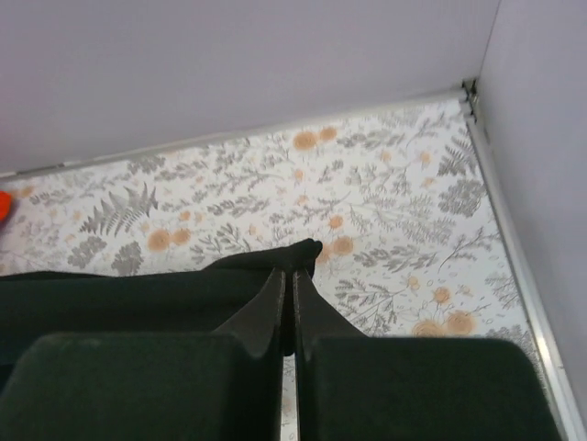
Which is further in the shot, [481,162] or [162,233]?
[162,233]

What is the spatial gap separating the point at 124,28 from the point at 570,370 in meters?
0.674

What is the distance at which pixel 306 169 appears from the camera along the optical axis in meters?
0.579

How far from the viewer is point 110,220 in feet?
2.071

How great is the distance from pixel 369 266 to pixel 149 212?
0.382m

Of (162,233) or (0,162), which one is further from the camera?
(0,162)

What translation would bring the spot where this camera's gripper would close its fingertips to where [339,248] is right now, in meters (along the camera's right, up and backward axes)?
(0.066, -0.014, -0.359)

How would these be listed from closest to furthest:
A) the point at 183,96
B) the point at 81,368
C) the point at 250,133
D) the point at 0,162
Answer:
1. the point at 81,368
2. the point at 183,96
3. the point at 250,133
4. the point at 0,162

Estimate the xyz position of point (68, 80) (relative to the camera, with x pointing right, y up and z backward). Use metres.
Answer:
(-0.345, 0.220, -0.545)

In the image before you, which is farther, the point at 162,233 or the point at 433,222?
the point at 162,233

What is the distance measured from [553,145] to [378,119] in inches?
10.29

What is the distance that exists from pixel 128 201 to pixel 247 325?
0.627m

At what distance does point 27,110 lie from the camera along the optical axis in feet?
1.957

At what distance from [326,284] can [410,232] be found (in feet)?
0.445

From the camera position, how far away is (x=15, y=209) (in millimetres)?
701

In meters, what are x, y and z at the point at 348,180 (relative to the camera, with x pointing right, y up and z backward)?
(0.083, 0.067, -0.552)

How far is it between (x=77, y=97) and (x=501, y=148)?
656 mm

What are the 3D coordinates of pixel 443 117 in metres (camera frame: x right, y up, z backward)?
(0.234, 0.168, -0.561)

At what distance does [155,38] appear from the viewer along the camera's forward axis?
49.0cm

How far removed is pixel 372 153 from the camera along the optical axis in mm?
563

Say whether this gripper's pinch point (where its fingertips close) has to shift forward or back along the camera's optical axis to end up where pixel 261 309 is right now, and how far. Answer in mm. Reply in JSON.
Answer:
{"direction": "back", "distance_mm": 53}

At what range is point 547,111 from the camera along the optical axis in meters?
0.392

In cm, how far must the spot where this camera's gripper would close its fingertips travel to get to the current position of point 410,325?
34.5

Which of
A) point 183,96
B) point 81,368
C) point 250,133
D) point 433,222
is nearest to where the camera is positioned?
point 81,368

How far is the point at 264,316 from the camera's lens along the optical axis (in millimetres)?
90

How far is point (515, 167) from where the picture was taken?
48.3 cm

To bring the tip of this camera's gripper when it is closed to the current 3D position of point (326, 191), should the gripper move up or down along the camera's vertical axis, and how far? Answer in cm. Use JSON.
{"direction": "up", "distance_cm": 7.0}
